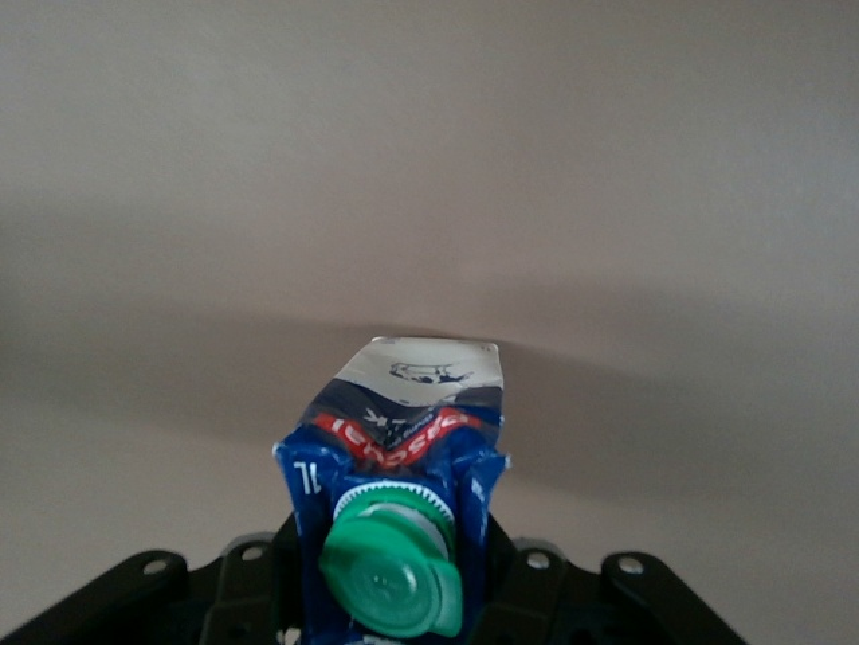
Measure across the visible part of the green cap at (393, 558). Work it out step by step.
True span: about 3.1 cm
Edges: (319, 561), (452, 557)
Apparent span = sqrt((452 - 319)^2 + (561 - 557)^2) = 133 px
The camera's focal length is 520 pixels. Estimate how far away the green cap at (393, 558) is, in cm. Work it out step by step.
Distance from the camera = focal length * true span / apparent span = 520 * 3.1 / 133 = 12.1 cm
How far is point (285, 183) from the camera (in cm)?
31.7
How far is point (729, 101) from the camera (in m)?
0.292
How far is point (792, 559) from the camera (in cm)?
36.6
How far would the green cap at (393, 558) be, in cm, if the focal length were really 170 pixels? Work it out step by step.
Distance from the camera = focal length * true span / apparent span = 170 * 3.1 / 133 = 4.0 cm
